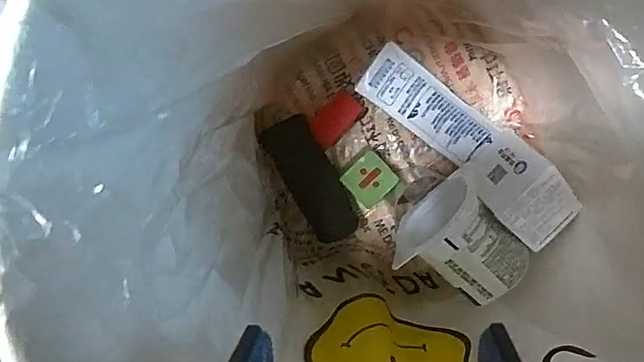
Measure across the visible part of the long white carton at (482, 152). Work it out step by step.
Real size ≈ 15.3 cm
Edges: (375, 56), (564, 227)
Apparent size = sqrt((564 - 375)^2 + (227 - 56)^2) = 255 px
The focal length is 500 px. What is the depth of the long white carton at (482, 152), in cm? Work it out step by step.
Depth = focal length * real size / apparent size = 500 * 15.3 / 255 = 30.0 cm
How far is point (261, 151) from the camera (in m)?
0.299
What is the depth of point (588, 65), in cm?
20.6
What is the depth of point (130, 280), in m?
0.108
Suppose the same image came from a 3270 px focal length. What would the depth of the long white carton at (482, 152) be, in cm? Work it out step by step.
Depth = focal length * real size / apparent size = 3270 * 15.3 / 255 = 196.2 cm
